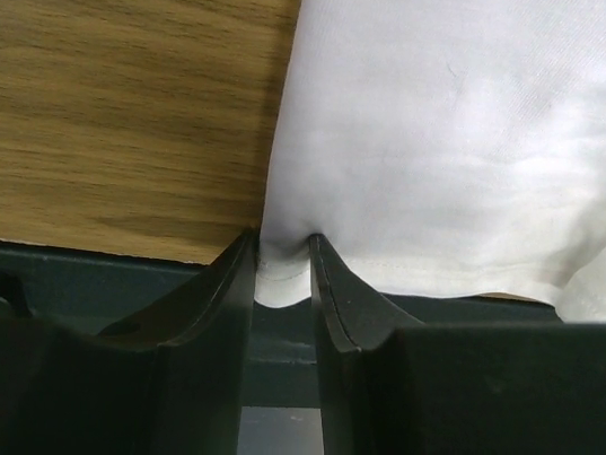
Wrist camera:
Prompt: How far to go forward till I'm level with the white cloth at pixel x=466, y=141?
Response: 0.9 cm

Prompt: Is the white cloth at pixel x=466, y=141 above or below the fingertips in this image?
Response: above

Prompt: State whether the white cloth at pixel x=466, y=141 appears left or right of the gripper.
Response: right

